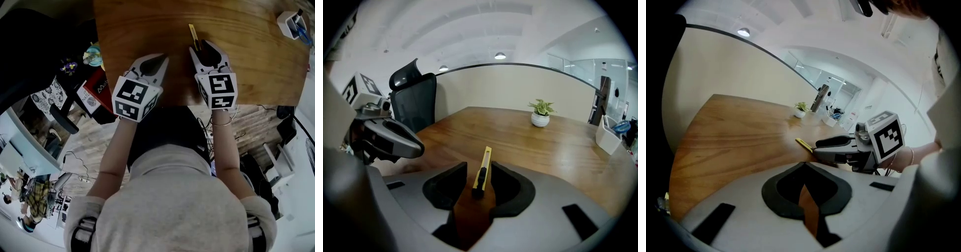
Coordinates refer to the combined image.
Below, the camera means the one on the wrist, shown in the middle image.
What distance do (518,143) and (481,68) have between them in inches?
18.23

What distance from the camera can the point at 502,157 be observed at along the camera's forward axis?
0.449 ft

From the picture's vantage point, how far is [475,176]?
0.360 feet

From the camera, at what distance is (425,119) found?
45.2cm

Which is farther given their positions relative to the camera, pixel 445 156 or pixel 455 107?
pixel 455 107

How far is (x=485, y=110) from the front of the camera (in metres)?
0.40

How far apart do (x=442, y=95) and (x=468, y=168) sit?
56.7 centimetres

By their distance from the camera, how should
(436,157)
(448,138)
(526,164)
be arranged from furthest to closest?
1. (448,138)
2. (436,157)
3. (526,164)

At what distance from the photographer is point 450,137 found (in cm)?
20.9

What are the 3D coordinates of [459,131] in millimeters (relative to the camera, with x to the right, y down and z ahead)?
(-67, 18, 236)

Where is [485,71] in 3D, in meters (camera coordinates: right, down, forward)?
(0.030, -0.332, 0.394)

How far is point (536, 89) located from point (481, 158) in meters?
0.52

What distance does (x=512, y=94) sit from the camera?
1.398 feet

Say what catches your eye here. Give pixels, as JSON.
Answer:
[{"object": "utility knife", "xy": [481, 169]}]

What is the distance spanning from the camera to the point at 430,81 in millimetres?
381

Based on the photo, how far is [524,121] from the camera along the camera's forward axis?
0.26 metres

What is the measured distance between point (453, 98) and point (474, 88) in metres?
0.17

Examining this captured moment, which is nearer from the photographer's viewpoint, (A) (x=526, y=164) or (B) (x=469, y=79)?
(A) (x=526, y=164)
